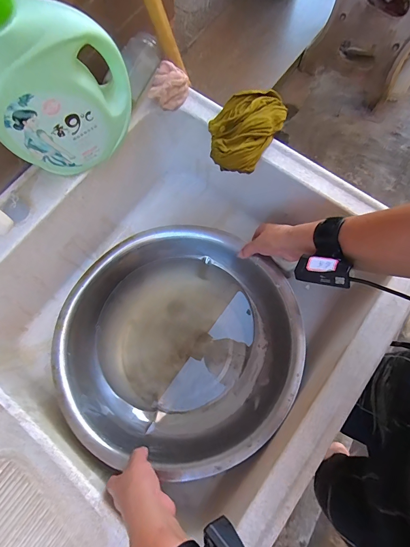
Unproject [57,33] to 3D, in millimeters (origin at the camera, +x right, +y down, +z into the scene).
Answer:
(-159, -258, 341)

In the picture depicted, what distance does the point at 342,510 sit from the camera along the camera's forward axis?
22.35 inches

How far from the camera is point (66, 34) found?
350mm

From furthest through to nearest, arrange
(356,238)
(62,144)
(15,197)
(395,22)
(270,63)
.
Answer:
(270,63)
(395,22)
(15,197)
(62,144)
(356,238)

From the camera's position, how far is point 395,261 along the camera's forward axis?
357mm

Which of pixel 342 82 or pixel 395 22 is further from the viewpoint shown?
pixel 342 82

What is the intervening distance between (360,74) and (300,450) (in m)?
1.574

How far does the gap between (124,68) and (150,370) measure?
50.9 centimetres

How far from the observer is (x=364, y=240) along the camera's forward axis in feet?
1.219

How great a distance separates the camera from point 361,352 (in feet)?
1.423

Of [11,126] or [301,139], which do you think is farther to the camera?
[301,139]

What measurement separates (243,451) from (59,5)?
594 mm

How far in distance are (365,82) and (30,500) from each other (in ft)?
5.821

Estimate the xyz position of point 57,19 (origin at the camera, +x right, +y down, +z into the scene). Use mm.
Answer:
(-157, -272, 340)

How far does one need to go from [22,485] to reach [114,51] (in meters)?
0.630

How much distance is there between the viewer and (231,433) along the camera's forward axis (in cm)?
51.9

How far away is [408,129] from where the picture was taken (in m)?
1.435

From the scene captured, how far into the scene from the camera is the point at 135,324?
0.652 metres

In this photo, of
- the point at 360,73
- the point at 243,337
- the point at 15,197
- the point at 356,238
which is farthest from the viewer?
the point at 360,73

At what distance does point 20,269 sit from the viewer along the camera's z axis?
0.525m

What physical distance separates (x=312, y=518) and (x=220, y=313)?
88.0 cm

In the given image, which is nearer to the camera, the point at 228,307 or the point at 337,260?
the point at 337,260

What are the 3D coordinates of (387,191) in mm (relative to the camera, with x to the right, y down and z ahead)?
(778, -351, 1358)
